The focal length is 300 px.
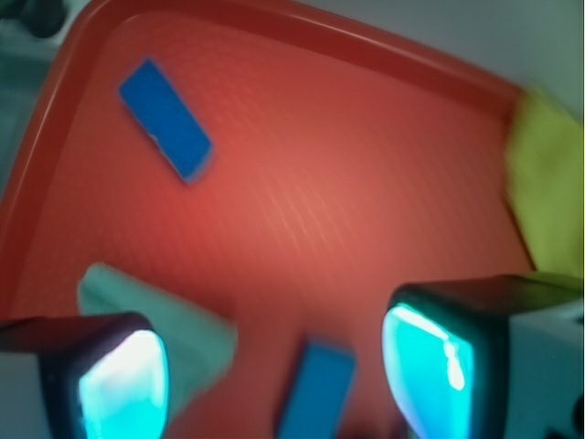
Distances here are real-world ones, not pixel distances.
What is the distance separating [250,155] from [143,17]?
0.12 metres

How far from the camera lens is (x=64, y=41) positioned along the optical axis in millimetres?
169

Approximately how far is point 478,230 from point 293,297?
123mm

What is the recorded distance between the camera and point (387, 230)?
18.2cm

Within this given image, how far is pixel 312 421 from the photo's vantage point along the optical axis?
6.32 inches

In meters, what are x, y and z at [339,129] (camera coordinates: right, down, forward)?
(0.038, -0.058, 0.186)

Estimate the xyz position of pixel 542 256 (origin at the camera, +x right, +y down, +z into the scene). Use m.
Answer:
(0.169, 0.021, 0.179)

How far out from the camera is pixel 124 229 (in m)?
0.18

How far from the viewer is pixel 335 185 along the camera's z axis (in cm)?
18.3

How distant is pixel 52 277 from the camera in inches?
6.81

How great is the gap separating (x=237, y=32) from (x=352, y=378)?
0.22 metres

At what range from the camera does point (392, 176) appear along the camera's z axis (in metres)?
0.18

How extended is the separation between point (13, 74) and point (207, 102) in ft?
0.47

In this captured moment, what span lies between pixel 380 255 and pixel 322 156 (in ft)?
0.23

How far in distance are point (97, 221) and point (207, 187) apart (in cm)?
6.9

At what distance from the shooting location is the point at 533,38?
0.18 meters

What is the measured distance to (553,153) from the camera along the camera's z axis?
0.18 metres

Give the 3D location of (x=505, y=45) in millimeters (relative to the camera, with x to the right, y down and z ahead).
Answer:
(148, -116, 178)
